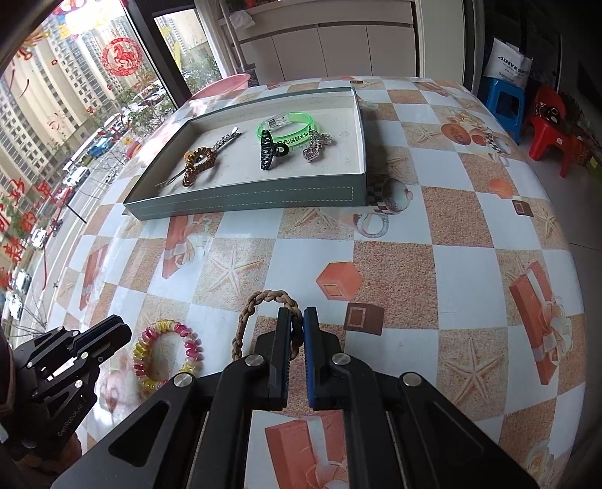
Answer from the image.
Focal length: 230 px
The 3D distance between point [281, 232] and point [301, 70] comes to 1517 mm.
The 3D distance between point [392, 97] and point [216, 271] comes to 369 mm.
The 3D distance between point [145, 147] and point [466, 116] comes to 613 mm.
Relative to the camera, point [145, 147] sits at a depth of 391 mm.
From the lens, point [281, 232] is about 196 mm away.
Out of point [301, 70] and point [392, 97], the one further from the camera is point [301, 70].
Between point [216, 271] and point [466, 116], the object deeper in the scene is point [466, 116].
